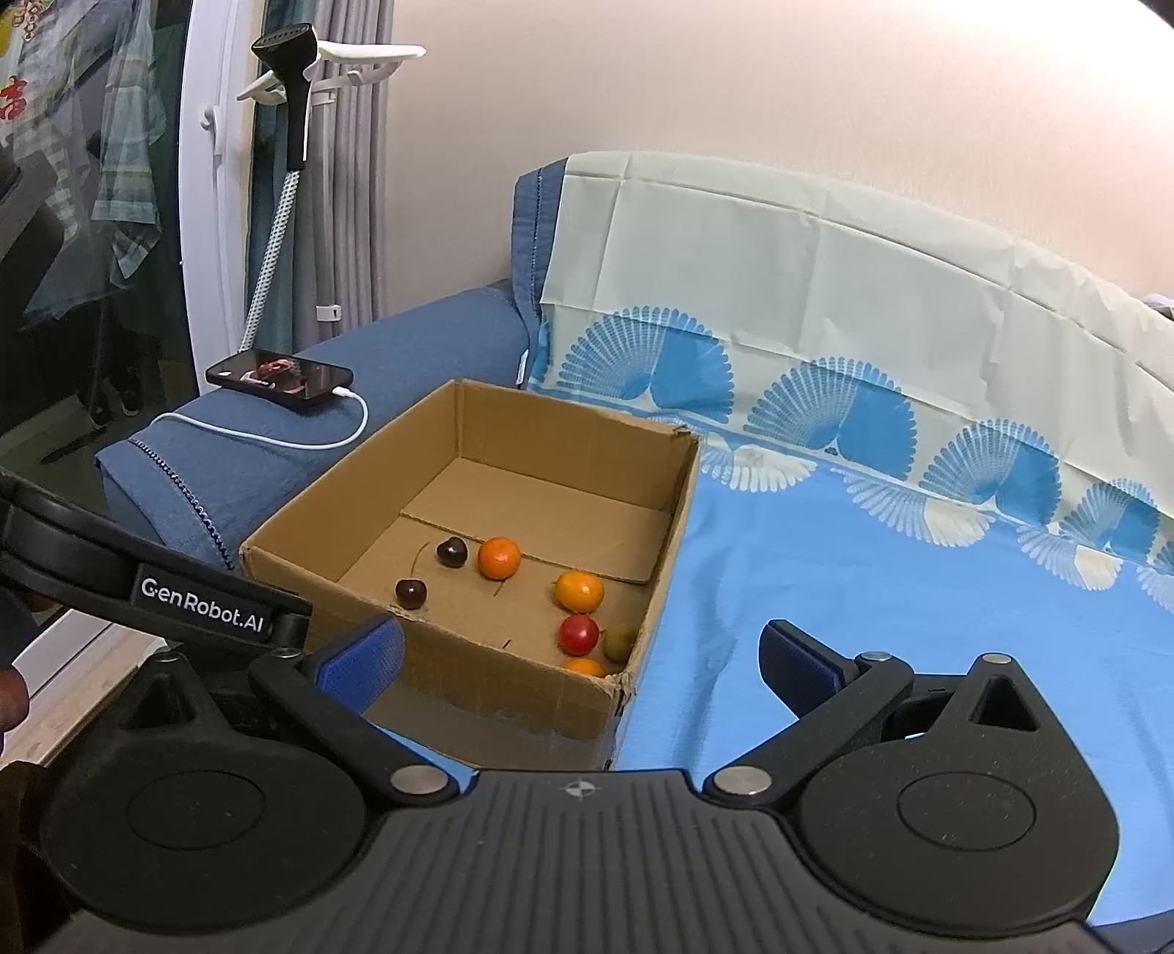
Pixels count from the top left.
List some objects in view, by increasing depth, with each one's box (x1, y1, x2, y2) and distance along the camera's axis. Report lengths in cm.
1. black phone holder: [0, 480, 1118, 954], 4.5 cm
2. brown round fruit: [602, 624, 638, 663], 40.5 cm
3. red tomato: [558, 614, 600, 656], 40.7 cm
4. dark cherry: [395, 578, 427, 611], 42.8 cm
5. orange tomato: [554, 570, 605, 613], 44.7 cm
6. black smartphone: [206, 349, 354, 410], 45.5 cm
7. orange tomato: [477, 537, 522, 581], 47.6 cm
8. dark cherry: [436, 536, 468, 569], 48.1 cm
9. brown cardboard box: [241, 382, 698, 768], 54.7 cm
10. gray curtain: [249, 0, 395, 352], 87.1 cm

